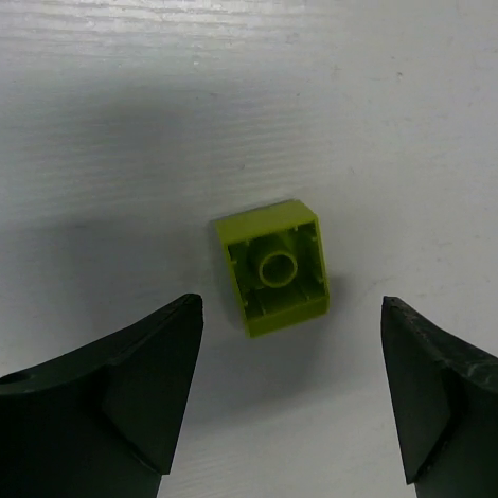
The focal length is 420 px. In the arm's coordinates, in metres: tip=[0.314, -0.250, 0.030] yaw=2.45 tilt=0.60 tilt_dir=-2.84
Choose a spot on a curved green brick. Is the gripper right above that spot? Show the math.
Curved green brick: at (271, 244)
Spot straight below the gripper: (289, 305)
Error right in the picture ≈ -0.006 m
Error up in the picture ≈ 0.025 m
Picture right, in the arm's axes = (cos(yaw), sin(yaw)) = (cos(2.45), sin(2.45)) = (-0.770, 0.638)
Picture up, in the arm's axes = (-sin(yaw), cos(yaw)) = (-0.638, -0.770)
Move = error right * picture right + error up * picture up = -0.006 * (-0.770, 0.638) + 0.025 * (-0.638, -0.770) = (-0.011, -0.023) m
Target = tip + move = (0.314, -0.250) + (-0.011, -0.023) = (0.303, -0.273) m
Distance to move = sqrt((-0.011)^2 + (-0.023)^2) = 0.025 m
Lined up (within 0.02 m)? 0.025 >= 0.02, so no
